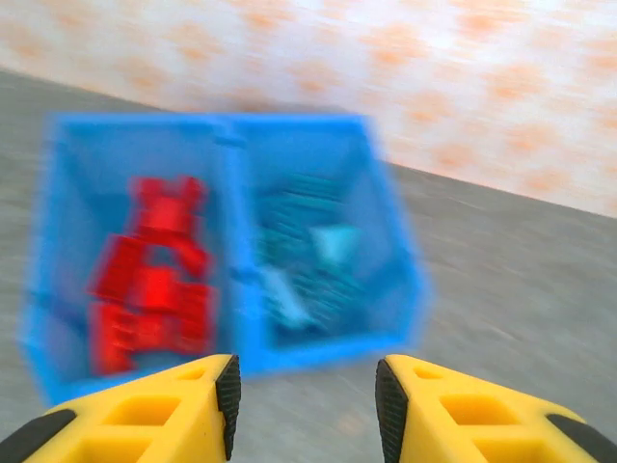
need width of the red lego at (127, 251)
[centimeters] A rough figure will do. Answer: 3 cm
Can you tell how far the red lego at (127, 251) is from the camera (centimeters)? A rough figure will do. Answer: 37 cm
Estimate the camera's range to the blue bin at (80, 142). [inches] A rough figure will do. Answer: 14 in
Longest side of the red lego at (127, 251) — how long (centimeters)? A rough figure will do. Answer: 6 cm
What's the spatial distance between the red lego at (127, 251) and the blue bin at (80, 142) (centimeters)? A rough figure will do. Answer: 11 cm
